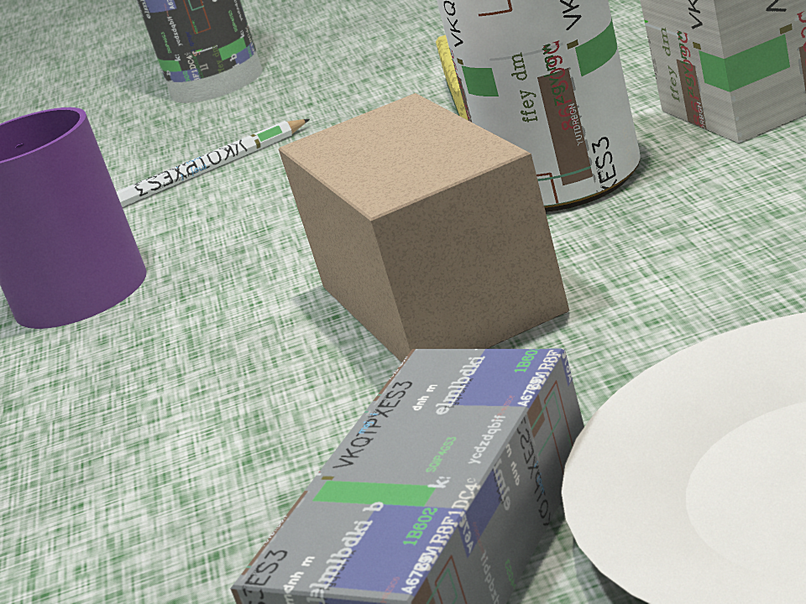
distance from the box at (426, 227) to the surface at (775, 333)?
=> 13 centimeters
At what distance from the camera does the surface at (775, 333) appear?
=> 49 centimeters
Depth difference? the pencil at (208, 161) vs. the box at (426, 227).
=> 29 centimeters
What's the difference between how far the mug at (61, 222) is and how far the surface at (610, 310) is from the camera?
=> 11 centimeters
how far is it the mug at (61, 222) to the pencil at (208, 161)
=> 17 centimeters
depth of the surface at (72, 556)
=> 51 centimeters
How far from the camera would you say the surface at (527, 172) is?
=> 55 centimeters
